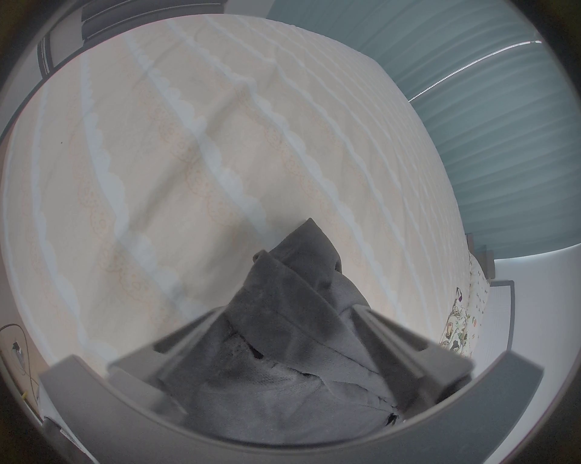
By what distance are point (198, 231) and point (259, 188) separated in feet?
0.180

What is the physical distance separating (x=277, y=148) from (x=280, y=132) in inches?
0.82

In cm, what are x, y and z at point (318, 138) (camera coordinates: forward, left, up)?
(15.7, -3.2, 10.4)

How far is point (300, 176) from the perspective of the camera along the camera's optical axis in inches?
5.43

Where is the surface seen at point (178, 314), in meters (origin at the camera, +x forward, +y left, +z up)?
(0.081, 0.071, -0.053)

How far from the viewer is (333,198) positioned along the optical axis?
0.500 ft

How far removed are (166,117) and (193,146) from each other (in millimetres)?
42

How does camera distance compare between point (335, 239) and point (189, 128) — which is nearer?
point (189, 128)

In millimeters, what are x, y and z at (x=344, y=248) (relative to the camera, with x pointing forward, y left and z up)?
(151, -54, -16)

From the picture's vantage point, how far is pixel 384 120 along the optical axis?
0.905ft

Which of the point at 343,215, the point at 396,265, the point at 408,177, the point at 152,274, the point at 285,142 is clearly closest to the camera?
the point at 152,274

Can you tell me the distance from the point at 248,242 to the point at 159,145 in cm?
10.1

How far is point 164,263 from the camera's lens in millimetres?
82

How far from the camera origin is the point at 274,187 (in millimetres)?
124

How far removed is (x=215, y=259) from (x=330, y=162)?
0.477 feet

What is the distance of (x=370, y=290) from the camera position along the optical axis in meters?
0.163

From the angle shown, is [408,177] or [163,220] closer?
[163,220]

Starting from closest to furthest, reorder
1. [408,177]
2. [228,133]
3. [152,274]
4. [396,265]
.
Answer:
[152,274], [228,133], [396,265], [408,177]

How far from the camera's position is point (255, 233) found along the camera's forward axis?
112 mm

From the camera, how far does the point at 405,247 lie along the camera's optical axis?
216mm

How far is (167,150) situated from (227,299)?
11.5 cm

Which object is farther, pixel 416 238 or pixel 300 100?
pixel 416 238

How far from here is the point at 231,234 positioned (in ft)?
0.342
